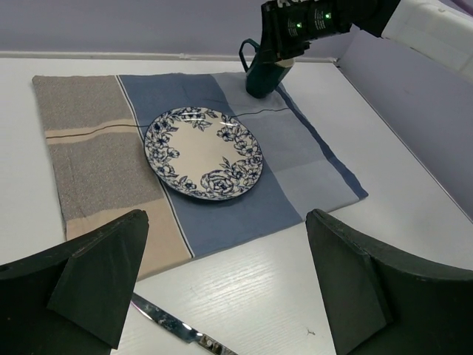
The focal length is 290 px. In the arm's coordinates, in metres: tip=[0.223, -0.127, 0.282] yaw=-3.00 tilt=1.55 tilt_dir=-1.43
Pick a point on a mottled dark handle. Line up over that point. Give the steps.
Mottled dark handle: at (208, 343)
Where the gripper would land: (170, 324)
Error right in the image ≈ 0.049 m
Error up in the image ≈ -0.020 m
Image right, in the arm's axes = (cos(yaw), sin(yaw)) = (cos(-3.00), sin(-3.00)) = (-0.990, -0.141)
Image up, in the arm's axes = (-sin(yaw), cos(yaw)) = (0.141, -0.990)
Move = error right * image right + error up * image up = 0.049 * (-0.990, -0.141) + (-0.020) * (0.141, -0.990) = (-0.051, 0.013) m
New position = tip + move = (0.223, -0.127) + (-0.051, 0.013) = (0.172, -0.114) m
Distance to move = sqrt((-0.051)^2 + 0.013^2) = 0.053 m
Lined up already (within 0.02 m)? 0.053 >= 0.02, so no
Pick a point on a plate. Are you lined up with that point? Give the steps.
Plate: at (208, 157)
Where the gripper would land: (170, 324)
Error right in the image ≈ 0.028 m
Error up in the image ≈ 0.279 m
Image right, in the arm's axes = (cos(yaw), sin(yaw)) = (cos(-3.00), sin(-3.00)) = (-0.990, -0.141)
Image up, in the arm's axes = (-sin(yaw), cos(yaw)) = (0.141, -0.990)
Move = error right * image right + error up * image up = 0.028 * (-0.990, -0.141) + 0.279 * (0.141, -0.990) = (0.012, -0.280) m
New position = tip + move = (0.223, -0.127) + (0.012, -0.280) = (0.235, -0.407) m
Distance to move = sqrt(0.012^2 + (-0.280)^2) = 0.280 m
Lined up (within 0.02 m)? 0.280 >= 0.02, so no
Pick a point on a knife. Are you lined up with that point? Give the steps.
Knife: at (185, 332)
Where the gripper would land: (170, 324)
Error right in the image ≈ 0.020 m
Error up in the image ≈ -0.008 m
Image right, in the arm's axes = (cos(yaw), sin(yaw)) = (cos(-3.00), sin(-3.00)) = (-0.990, -0.141)
Image up, in the arm's axes = (-sin(yaw), cos(yaw)) = (0.141, -0.990)
Move = error right * image right + error up * image up = 0.020 * (-0.990, -0.141) + (-0.008) * (0.141, -0.990) = (-0.021, 0.005) m
New position = tip + move = (0.223, -0.127) + (-0.021, 0.005) = (0.202, -0.122) m
Distance to move = sqrt((-0.021)^2 + 0.005^2) = 0.022 m
Lined up (within 0.02 m)? 0.022 >= 0.02, so no
